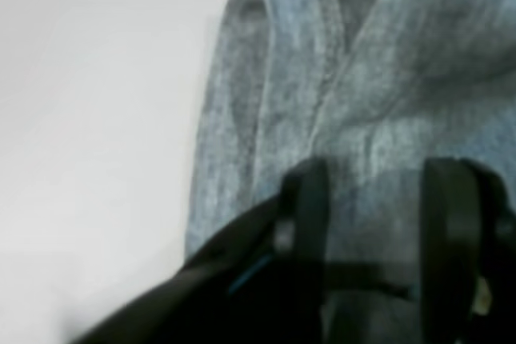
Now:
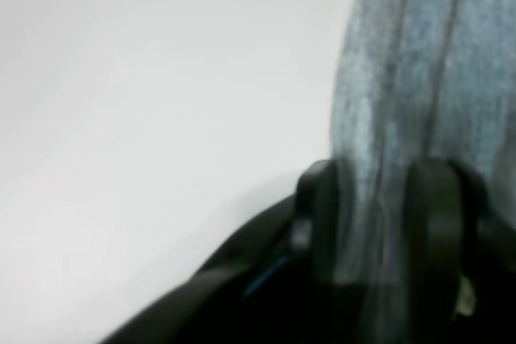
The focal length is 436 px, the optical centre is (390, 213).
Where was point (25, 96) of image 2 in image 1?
out of view
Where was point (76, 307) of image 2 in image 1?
out of view
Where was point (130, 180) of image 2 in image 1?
out of view
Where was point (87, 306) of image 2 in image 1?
out of view
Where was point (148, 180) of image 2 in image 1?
out of view
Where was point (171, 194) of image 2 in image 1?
out of view
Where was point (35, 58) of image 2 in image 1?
out of view
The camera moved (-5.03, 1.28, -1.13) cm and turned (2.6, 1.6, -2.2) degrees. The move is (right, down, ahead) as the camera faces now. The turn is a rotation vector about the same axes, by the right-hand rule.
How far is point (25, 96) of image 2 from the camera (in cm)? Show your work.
Match in image 1: out of view, so can't triangulate
Depth by eye ≈ 11.2 cm
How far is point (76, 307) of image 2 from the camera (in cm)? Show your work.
Match in image 1: out of view, so can't triangulate
Depth by eye ≈ 11.8 cm
